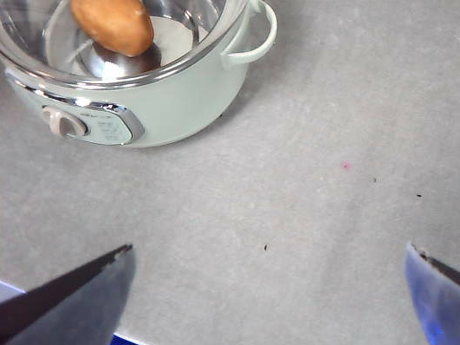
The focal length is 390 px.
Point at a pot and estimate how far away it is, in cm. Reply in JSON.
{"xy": [94, 94], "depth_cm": 32.1}
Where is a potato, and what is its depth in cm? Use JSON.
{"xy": [108, 12], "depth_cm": 37.4}
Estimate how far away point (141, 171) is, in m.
0.436
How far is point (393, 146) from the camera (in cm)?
47.2
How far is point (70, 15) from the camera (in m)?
0.433
